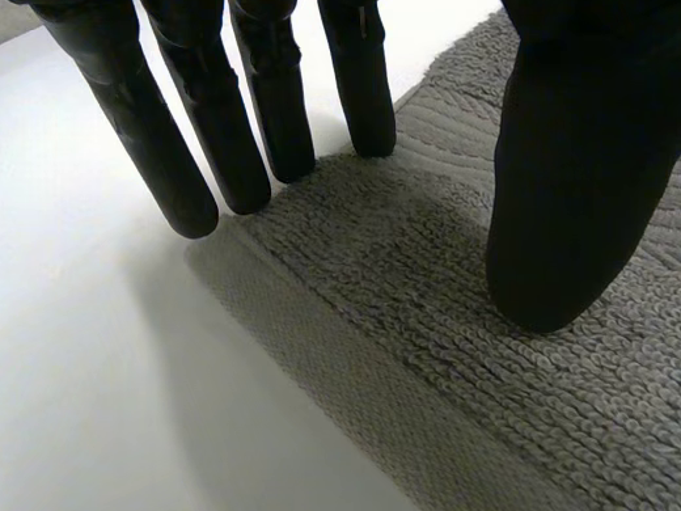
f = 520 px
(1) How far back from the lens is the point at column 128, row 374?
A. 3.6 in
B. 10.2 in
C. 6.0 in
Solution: B. 10.2 in
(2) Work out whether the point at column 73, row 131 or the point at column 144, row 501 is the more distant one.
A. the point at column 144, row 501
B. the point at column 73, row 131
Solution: B. the point at column 73, row 131
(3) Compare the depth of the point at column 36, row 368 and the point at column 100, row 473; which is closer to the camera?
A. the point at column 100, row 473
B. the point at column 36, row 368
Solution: A. the point at column 100, row 473
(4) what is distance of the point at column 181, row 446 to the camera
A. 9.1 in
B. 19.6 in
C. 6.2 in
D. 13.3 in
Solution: A. 9.1 in
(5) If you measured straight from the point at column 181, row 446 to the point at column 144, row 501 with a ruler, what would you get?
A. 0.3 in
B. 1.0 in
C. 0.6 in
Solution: B. 1.0 in
